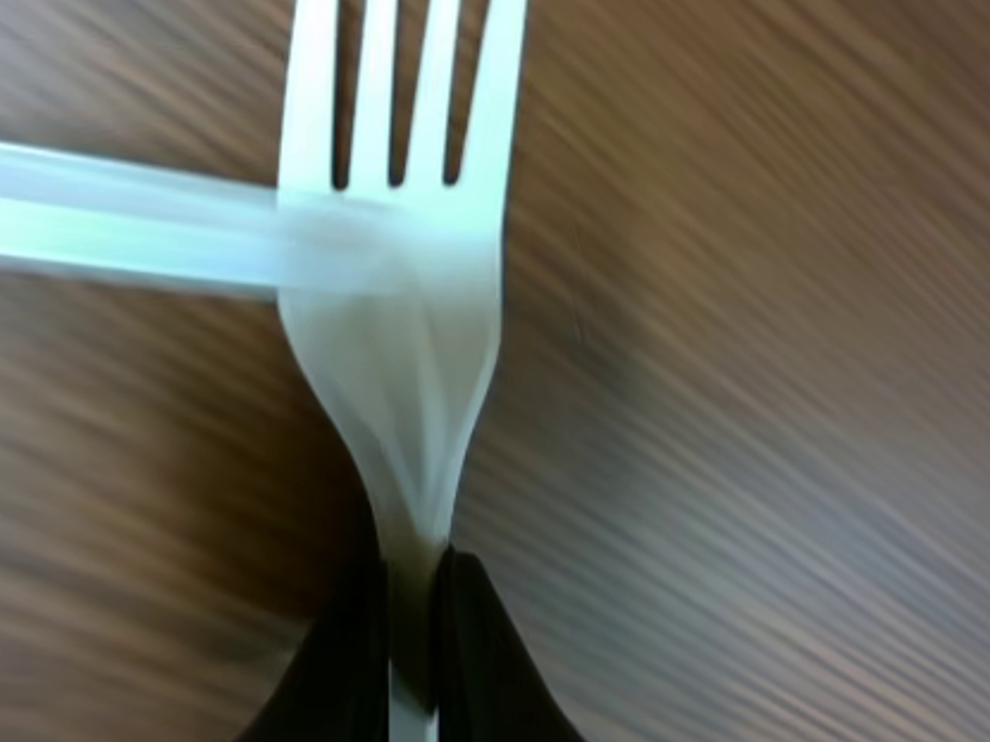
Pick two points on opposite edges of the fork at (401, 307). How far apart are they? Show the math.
True size ≈ 2.7 cm
Edge pixels: (279, 297), (500, 316)
Size in the image = sqrt((500 - 279)^2 + (316 - 297)^2) = 222 px
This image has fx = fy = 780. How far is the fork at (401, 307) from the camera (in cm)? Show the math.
Depth = focal length * true size / size in the image = 780 * 2.7 / 222 = 9.5 cm
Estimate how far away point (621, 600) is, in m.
0.11
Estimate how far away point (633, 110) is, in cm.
9.7
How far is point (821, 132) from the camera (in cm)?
10.5
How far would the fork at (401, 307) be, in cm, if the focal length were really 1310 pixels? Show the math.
Depth = focal length * true size / size in the image = 1310 * 2.7 / 222 = 15.9 cm
